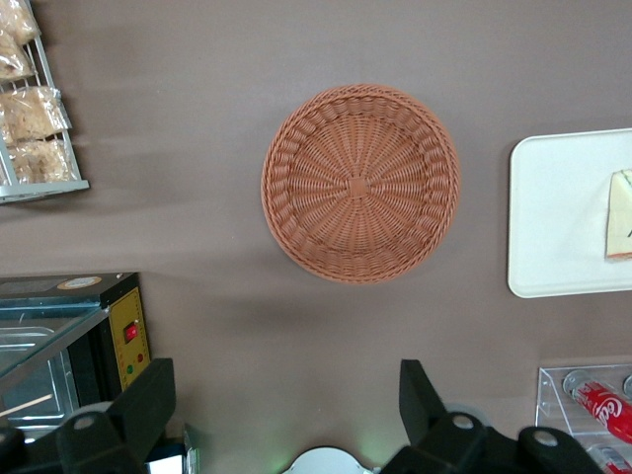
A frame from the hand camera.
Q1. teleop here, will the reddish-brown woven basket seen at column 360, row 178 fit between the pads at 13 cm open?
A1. No.

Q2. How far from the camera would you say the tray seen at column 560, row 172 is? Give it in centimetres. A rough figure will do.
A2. About 61 cm.

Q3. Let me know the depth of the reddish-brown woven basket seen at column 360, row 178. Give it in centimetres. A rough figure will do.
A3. About 60 cm.

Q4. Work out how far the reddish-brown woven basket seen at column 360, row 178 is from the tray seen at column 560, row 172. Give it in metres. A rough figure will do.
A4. About 0.32 m.

